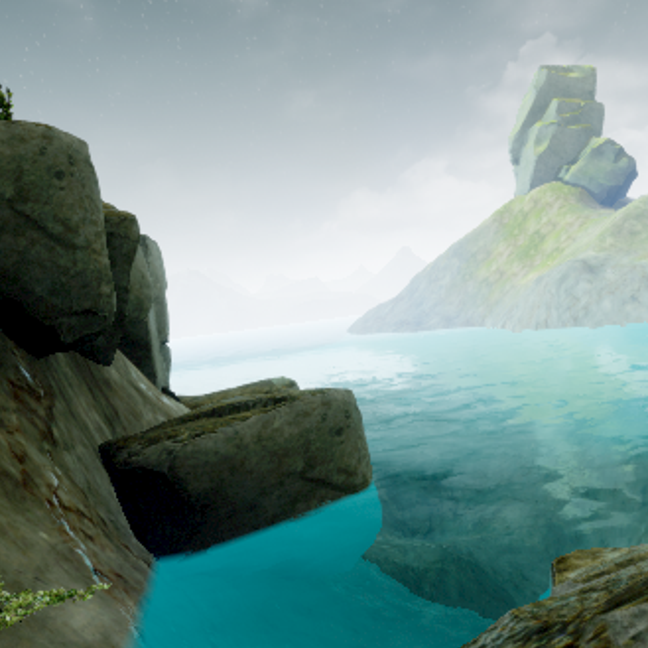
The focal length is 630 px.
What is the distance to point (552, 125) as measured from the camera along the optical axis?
61.7m

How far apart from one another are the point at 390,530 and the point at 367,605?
17.0m

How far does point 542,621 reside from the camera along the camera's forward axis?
2464mm

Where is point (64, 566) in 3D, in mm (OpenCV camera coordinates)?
(-2371, 2199, 6181)

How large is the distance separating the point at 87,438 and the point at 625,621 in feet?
23.8

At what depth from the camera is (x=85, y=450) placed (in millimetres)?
8014

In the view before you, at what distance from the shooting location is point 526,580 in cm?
2218

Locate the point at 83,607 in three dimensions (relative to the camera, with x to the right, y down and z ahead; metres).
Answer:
(-2.07, 2.44, 5.86)

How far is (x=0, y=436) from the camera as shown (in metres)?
6.93

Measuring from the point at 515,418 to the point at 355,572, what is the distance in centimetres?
2304

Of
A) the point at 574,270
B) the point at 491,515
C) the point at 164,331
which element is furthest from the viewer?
the point at 574,270

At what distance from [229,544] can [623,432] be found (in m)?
21.8

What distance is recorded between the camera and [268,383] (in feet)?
47.1

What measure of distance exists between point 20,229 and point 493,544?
22.0 metres

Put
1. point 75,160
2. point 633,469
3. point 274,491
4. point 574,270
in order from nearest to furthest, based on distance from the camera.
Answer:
1. point 75,160
2. point 274,491
3. point 633,469
4. point 574,270

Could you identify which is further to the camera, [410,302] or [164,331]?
[410,302]

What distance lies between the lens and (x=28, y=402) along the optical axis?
764cm

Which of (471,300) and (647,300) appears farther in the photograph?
(471,300)

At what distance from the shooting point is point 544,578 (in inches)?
887

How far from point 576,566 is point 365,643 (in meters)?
4.19

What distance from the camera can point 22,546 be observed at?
6.00m

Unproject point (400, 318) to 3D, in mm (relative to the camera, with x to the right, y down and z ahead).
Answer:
(7793, -822, 62101)

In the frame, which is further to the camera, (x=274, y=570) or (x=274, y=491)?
(x=274, y=570)
